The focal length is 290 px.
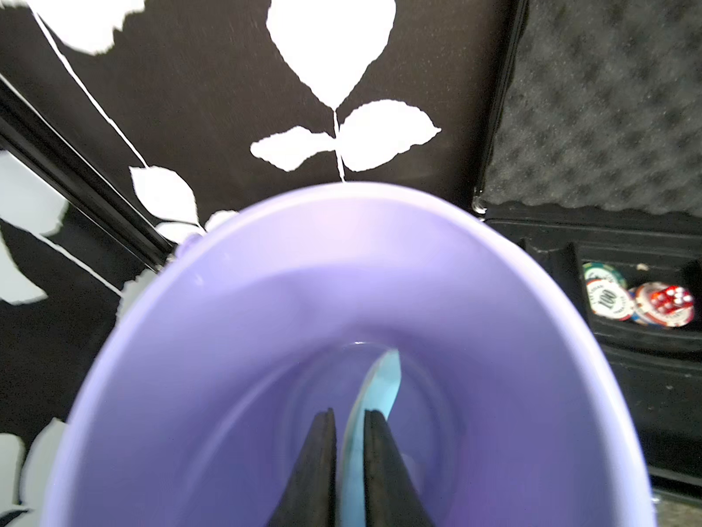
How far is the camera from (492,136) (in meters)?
0.27

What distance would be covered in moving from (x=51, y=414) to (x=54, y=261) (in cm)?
14.5

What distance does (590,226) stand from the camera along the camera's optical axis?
290mm

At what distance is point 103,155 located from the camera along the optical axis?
317 mm

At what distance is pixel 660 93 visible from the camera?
0.22 m

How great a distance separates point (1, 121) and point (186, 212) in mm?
171

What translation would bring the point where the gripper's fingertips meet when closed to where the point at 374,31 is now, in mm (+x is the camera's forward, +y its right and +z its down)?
(137, 20, -223)

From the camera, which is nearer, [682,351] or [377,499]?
[377,499]

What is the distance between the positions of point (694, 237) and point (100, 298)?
2.048 ft

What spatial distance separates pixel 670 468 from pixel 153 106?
50.3cm

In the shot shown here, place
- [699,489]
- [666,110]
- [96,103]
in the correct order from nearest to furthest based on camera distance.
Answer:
[699,489]
[666,110]
[96,103]

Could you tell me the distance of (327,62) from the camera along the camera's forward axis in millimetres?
251

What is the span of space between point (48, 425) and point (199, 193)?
0.27 meters

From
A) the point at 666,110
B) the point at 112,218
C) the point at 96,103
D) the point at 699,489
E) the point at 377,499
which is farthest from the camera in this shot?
the point at 112,218

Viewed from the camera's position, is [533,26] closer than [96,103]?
Yes

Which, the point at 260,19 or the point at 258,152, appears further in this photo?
the point at 258,152

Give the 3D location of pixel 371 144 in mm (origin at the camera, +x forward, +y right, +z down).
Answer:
(316, 22, -120)

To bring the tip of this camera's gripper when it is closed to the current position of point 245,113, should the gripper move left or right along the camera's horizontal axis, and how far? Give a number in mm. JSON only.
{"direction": "left", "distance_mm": 103}

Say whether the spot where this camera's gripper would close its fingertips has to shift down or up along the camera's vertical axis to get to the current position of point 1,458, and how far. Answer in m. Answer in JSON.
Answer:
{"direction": "down", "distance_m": 0.112}

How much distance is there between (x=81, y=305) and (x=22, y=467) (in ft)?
0.48

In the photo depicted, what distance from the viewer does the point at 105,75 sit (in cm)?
25.3

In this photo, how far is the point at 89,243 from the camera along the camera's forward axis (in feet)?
1.14

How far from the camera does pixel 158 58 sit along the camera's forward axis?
0.24m

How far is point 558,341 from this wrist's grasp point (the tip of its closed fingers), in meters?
0.08

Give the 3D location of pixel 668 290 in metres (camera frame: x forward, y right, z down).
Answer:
(0.259, 0.276, 0.021)

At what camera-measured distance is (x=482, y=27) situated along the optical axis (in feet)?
0.76

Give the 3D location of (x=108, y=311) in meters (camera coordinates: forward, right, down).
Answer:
(0.366, -0.303, 0.055)
